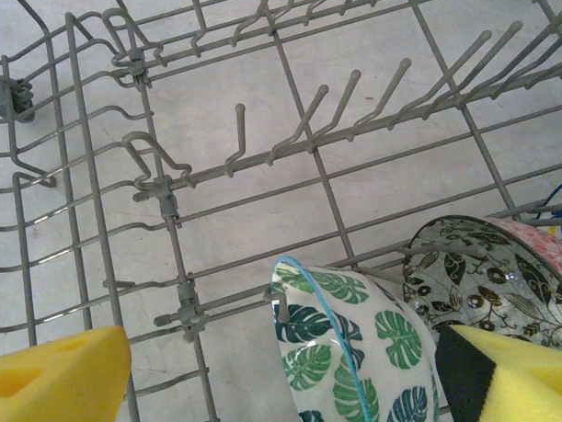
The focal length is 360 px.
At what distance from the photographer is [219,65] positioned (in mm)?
317

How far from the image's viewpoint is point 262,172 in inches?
11.33

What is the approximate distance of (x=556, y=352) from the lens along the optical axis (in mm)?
74

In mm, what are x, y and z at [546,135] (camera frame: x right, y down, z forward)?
(208, -59, 281)

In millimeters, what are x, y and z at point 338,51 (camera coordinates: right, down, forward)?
(51, -140, 314)

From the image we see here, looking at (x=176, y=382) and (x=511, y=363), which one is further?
(x=176, y=382)

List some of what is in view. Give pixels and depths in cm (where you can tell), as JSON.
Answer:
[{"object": "dark-leaf bowl", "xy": [476, 281], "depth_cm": 22.2}, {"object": "green-leaf bowl", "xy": [338, 354]}]

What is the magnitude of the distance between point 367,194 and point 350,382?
0.133 metres

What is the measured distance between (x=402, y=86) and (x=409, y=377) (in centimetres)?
24.1

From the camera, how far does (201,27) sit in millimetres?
299

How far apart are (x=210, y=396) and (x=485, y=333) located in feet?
0.577

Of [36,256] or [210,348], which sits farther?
[36,256]

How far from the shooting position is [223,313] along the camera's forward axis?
0.231 metres

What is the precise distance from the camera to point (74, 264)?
10.87 inches

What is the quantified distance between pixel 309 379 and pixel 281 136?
7.10 inches

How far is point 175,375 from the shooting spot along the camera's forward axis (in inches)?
9.86

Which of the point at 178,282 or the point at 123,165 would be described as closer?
the point at 178,282

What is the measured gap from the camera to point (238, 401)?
0.244 m
